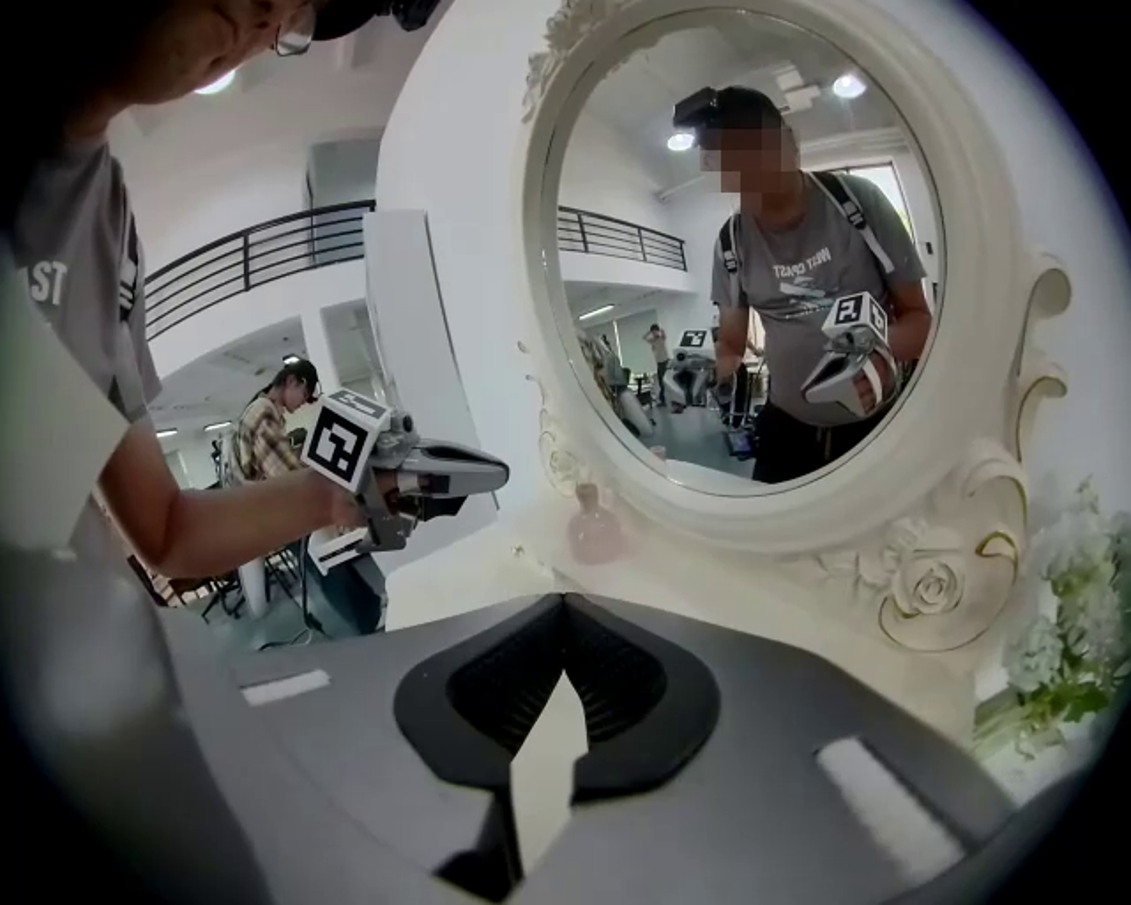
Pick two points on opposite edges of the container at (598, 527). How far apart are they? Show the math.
Real span ≈ 6.9 cm
Edges: (568, 531), (613, 516)
Apparent span = √((613 − 568)² + (531 − 516)²) = 47 px
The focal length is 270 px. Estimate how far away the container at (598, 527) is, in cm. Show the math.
Distance = focal length × real span ÷ apparent span = 270 × 6.9 ÷ 47 = 39.6 cm
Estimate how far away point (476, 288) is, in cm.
61.0
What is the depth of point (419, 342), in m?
0.939
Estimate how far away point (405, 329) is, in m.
0.895
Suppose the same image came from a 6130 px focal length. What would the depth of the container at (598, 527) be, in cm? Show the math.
Distance = focal length × real span ÷ apparent span = 6130 × 6.9 ÷ 47 = 899.9 cm
